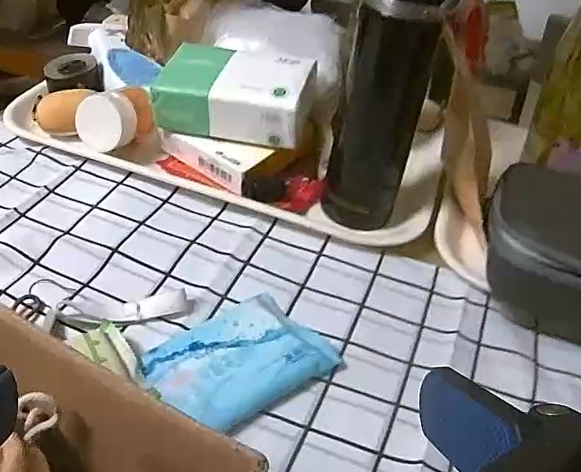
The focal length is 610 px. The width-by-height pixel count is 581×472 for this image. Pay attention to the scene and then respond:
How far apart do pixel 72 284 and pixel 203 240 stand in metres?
0.111

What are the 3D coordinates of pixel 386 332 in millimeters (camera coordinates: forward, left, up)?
(438, -69, -69)

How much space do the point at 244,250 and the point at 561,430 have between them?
16.04 inches

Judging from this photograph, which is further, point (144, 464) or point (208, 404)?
point (208, 404)

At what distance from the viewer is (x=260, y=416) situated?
0.368 meters

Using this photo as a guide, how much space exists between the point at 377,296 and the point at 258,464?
0.316m

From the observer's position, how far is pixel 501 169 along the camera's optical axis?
25.13 inches

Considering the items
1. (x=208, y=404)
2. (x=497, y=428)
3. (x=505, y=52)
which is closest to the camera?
(x=497, y=428)

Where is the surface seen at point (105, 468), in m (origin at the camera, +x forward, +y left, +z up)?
(0.198, 0.063, -0.082)

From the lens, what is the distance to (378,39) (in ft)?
1.418

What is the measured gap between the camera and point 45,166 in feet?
1.765

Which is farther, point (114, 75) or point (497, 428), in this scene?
point (114, 75)

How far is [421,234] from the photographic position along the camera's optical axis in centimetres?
53.1

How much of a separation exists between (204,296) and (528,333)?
0.814ft

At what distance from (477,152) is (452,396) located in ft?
1.420

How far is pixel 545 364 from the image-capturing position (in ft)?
1.399

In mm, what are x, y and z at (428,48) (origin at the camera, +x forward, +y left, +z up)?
(431, -103, 136)

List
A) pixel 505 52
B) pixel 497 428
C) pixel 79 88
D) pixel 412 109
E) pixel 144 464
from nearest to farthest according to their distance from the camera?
1. pixel 497 428
2. pixel 144 464
3. pixel 412 109
4. pixel 79 88
5. pixel 505 52

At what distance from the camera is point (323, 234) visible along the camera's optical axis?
51.5 cm

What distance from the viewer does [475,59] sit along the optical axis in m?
0.852

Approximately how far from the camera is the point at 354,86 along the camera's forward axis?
18.43 inches

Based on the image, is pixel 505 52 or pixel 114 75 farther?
pixel 505 52

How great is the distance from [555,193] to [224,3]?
42.2 centimetres
